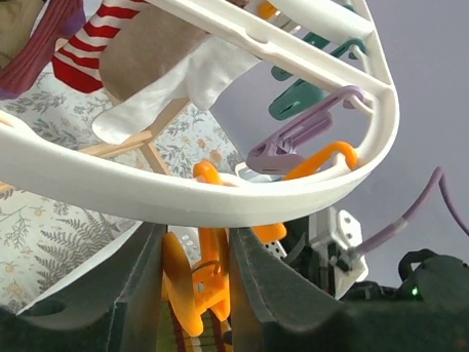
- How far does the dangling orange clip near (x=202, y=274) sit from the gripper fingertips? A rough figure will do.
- Approximately 2 centimetres.
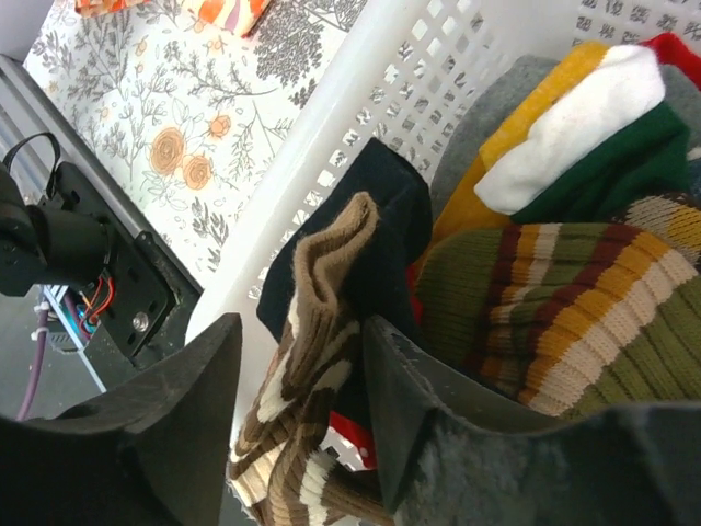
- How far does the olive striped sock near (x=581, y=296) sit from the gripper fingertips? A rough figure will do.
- Approximately 9 centimetres.
